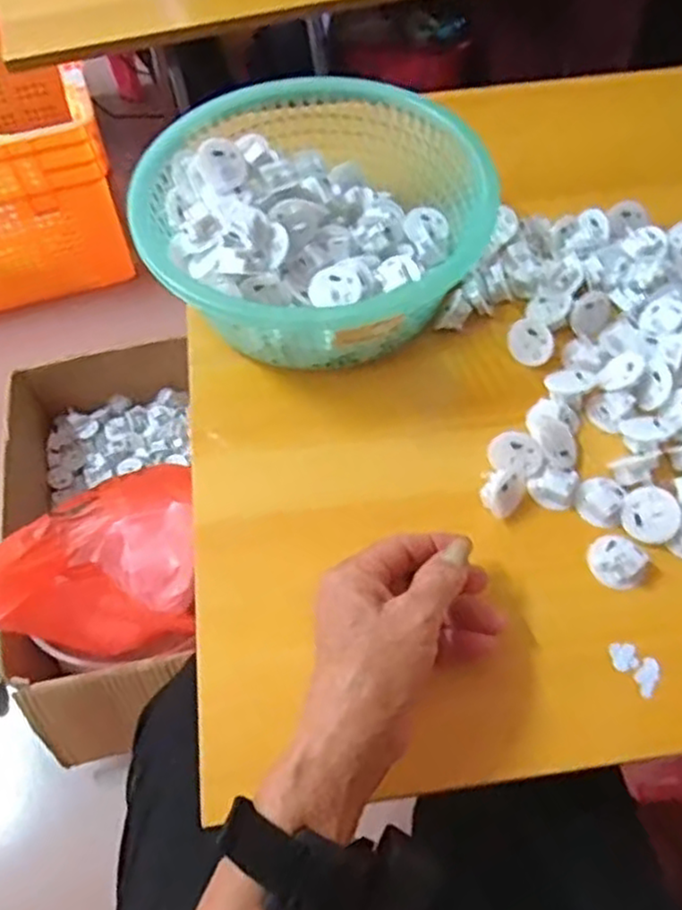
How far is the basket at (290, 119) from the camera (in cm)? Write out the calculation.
Edge pixels: (126, 212), (498, 212)
True span ≈ 26.0 cm
Apparent span = 498 - 126 = 372 px
Focal length ≈ 710 px
Distance from the camera = focal length · true span / apparent span = 710 · 26.0 / 372 = 49.6 cm
